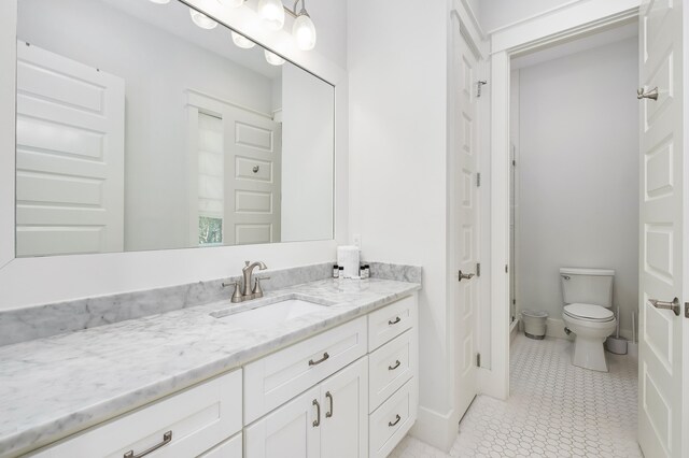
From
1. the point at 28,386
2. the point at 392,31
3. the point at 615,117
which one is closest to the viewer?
the point at 28,386

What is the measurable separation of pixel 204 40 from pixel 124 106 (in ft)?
1.52

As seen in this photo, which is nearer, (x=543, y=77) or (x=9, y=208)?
(x=9, y=208)

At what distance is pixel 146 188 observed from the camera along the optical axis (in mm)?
1139

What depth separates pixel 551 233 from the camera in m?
3.20

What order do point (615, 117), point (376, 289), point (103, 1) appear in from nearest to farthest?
point (103, 1), point (376, 289), point (615, 117)

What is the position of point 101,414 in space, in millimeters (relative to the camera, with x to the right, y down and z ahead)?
(-428, 328, 564)

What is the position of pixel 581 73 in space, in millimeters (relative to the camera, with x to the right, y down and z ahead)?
(2258, -1480, 3041)

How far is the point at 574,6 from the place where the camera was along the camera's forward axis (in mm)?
1877

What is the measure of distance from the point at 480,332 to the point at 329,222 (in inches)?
50.6

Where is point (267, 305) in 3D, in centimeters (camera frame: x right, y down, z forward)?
(-33, 33, 138)

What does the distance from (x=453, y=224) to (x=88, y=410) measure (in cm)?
157

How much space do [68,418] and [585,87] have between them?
160 inches

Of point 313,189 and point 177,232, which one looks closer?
point 177,232

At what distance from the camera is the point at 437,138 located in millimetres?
1671

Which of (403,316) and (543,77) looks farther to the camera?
(543,77)

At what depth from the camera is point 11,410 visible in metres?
0.54

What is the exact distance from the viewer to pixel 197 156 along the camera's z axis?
1295 mm

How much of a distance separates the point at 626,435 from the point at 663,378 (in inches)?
28.6

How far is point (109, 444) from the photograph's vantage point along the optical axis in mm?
595

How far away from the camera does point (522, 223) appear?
3365 mm

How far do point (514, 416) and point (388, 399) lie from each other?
1.02 m

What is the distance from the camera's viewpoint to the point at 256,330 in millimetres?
937
